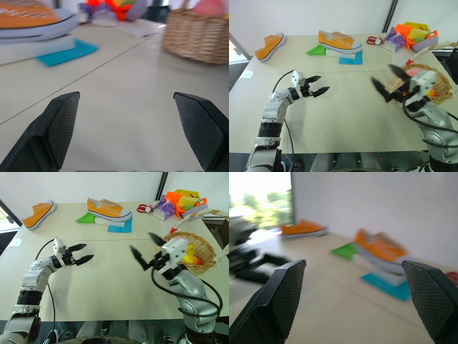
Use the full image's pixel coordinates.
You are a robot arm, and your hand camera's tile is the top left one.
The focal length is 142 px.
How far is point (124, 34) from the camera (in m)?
0.495
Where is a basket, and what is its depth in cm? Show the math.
Pixel: (189, 39)
Edges: (193, 59), (204, 15)
Size in the image = sqrt((204 - 193)**2 + (59 - 15)**2) = 45 px
True size ~ 9.6 cm
Depth = focal length * true size / size in the image = 142 * 9.6 / 45 = 30.3 cm
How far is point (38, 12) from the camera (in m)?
0.294
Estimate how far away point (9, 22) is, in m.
0.263
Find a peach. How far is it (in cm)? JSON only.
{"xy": [211, 6], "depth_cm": 29.9}
